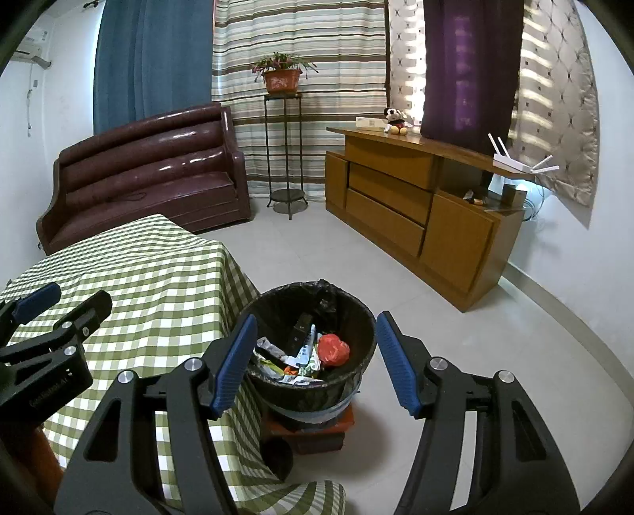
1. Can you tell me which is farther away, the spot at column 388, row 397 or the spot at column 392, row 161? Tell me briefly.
the spot at column 392, row 161
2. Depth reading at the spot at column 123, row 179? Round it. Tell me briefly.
It's about 1.50 m away.
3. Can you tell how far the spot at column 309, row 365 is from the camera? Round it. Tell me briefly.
Somewhere near 0.36 m.
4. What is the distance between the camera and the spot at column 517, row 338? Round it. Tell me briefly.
0.82 m.
